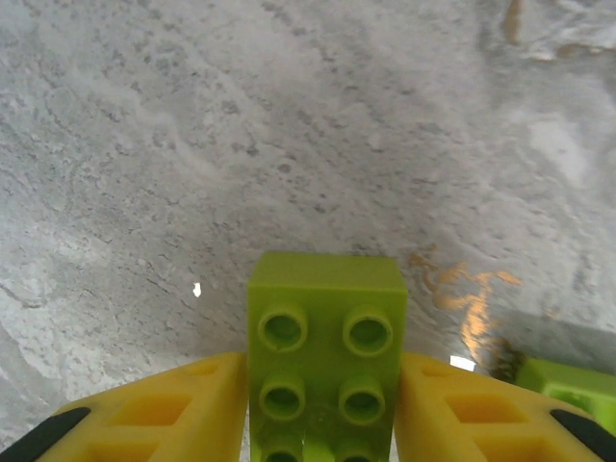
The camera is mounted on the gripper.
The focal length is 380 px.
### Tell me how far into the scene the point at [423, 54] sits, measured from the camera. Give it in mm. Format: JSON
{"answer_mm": 78}

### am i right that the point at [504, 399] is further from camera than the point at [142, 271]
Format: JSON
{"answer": false}

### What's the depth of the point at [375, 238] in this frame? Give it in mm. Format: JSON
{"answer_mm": 89}

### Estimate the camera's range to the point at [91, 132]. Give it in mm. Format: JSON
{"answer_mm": 86}

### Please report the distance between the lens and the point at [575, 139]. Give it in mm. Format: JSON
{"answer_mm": 81}

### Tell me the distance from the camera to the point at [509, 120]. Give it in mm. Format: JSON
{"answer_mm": 81}

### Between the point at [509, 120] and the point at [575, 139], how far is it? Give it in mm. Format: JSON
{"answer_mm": 15}

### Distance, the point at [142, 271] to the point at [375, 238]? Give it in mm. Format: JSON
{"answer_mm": 58}

